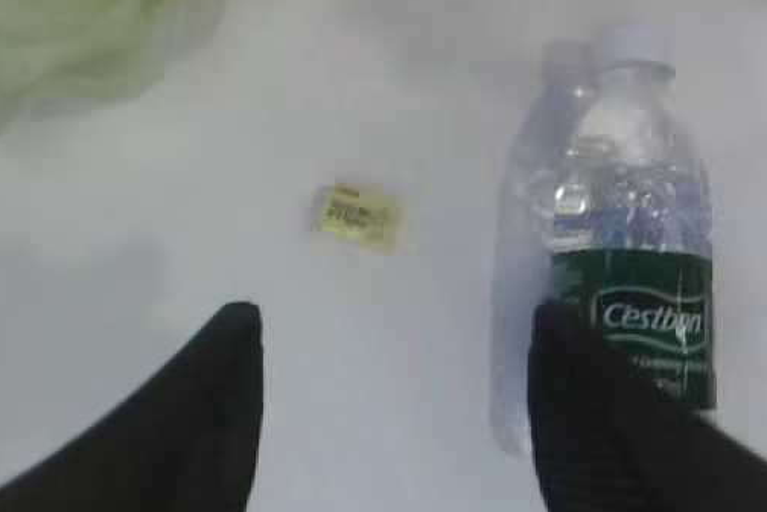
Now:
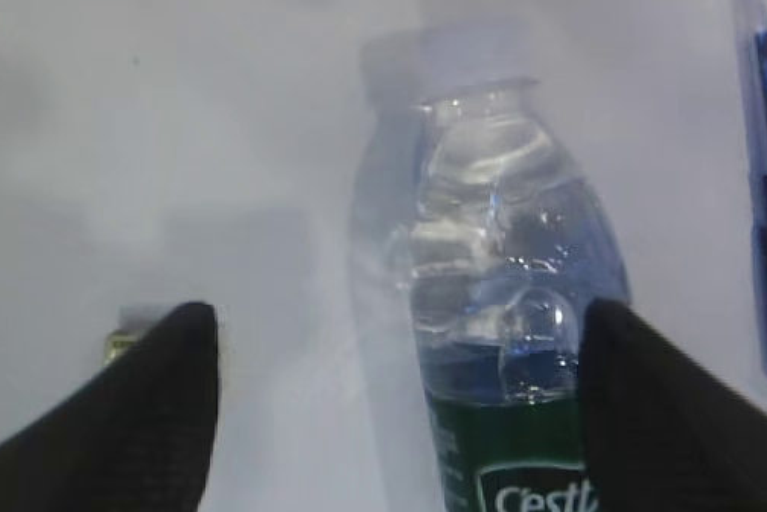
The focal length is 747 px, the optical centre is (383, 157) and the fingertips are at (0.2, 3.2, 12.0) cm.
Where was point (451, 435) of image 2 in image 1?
[578, 273]
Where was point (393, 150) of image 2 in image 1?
[550, 116]
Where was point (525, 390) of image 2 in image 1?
[643, 243]
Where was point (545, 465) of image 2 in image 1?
[647, 291]
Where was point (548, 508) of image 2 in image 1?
[641, 319]
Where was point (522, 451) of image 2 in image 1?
[632, 281]
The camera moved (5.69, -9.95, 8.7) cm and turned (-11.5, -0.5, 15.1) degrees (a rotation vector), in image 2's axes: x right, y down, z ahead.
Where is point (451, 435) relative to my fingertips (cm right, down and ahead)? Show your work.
Same point in image 1: (578, 273)
Lens distortion: small
Without the rotation = (578, 273) rotated by (11.5, 0.5, -15.1) degrees = (588, 68)
Disparity in y = 68 - 435 = -367 px
Pixels from centre = 68 - 157 = -89 px
Depth = (focal length * move down - pixels from centre * move ahead) / disparity = (747 * (-9.95) - (-89) * 8.7) / (-367) = (-7432.65 - (-774.3)) / (-367) = -6658.35 / (-367) = 18.1 cm
Right of the camera = (x - centre x) * depth / focal length = (451 - 383) * 18.1 / 747 = 1.6 cm
Down from the camera = (y - centre y) * depth / focal length = (435 - 157) * 18.1 / 747 = 6.7 cm
Offset = (right, down, depth) - fingertips = (1.6, 6.7, 18.1) - (0.2, 3.2, 12.0) = (1.4, 3.5, 6.1) cm
Between the fingers? no
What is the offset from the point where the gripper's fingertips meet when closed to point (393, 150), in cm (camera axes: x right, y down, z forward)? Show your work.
Same point in image 1: (550, 116)
Lens distortion: small
Without the rotation = (550, 116) rotated by (11.5, 0.5, -15.1) degrees = (526, -82)
Disparity in y = -82 - 150 = -232 px
Pixels from centre = -82 - 157 = -239 px
Depth = (focal length * move down - pixels from centre * move ahead) / disparity = (747 * (-9.95) - (-239) * 8.7) / (-232) = (-7432.65 - (-2079.3)) / (-232) = -5353.35 / (-232) = 23.1 cm
Right of the camera = (x - centre x) * depth / focal length = (393 - 383) * 23.1 / 747 = 0.3 cm
Down from the camera = (y - centre y) * depth / focal length = (150 - 157) * 23.1 / 747 = -0.2 cm
Offset = (right, down, depth) - fingertips = (0.3, -0.2, 23.1) - (0.2, 3.2, 12.0) = (0.1, -3.4, 11.1) cm
Between the fingers? no
